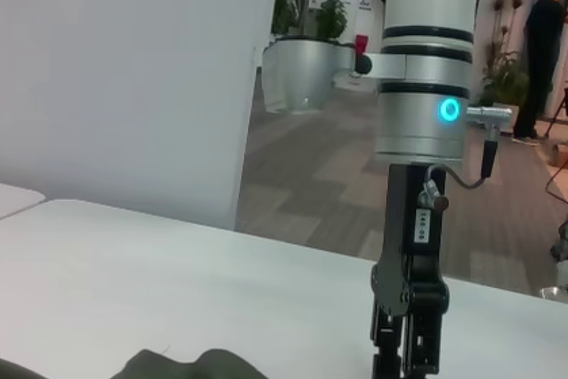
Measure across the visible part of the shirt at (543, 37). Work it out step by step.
Physical size ≈ 20.1 cm
Edges: (526, 33), (559, 41)
Size in the image = sqrt((559 - 526)^2 + (41 - 33)^2) = 34 px
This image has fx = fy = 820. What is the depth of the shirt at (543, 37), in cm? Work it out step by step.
Distance from the camera = focal length * physical size / size in the image = 820 * 20.1 / 34 = 484.8 cm
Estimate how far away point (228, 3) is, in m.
0.862
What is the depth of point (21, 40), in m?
0.915
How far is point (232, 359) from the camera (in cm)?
53.4
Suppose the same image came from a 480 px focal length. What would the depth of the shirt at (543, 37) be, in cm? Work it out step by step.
Distance from the camera = focal length * physical size / size in the image = 480 * 20.1 / 34 = 283.8 cm
